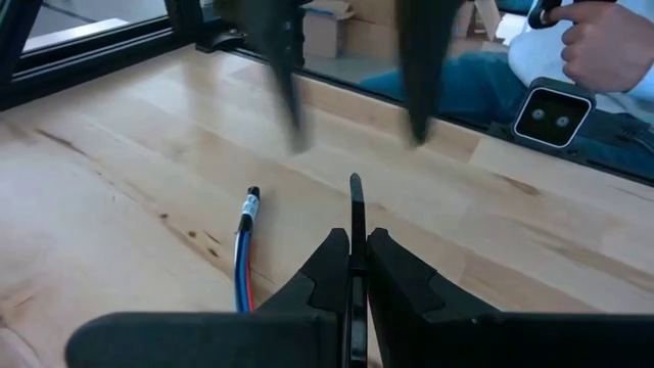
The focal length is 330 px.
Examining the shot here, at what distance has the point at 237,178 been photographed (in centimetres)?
24.5

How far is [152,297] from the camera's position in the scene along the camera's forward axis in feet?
0.568

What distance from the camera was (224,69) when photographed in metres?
0.386

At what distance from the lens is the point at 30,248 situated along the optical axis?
0.193 meters

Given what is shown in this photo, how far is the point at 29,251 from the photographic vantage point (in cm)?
19.1

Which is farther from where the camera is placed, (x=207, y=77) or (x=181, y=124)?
(x=207, y=77)

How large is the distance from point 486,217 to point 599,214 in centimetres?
8.2

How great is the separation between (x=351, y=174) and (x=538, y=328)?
219 mm

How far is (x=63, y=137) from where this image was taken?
10.88 inches

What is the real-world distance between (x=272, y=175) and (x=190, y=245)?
0.256 ft

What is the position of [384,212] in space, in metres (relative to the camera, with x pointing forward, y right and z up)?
(0.224, 0.037, -0.017)

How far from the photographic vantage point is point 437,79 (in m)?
0.108

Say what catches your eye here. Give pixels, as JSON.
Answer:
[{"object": "thin black zip tie", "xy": [357, 199]}, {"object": "person", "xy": [572, 42]}]

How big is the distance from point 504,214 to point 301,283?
20.3 cm

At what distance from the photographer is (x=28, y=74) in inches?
12.44

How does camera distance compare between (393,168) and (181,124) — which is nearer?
(393,168)

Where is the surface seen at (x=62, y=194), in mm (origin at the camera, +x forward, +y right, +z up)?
(227, -184, -5)

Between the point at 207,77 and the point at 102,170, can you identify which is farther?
the point at 207,77
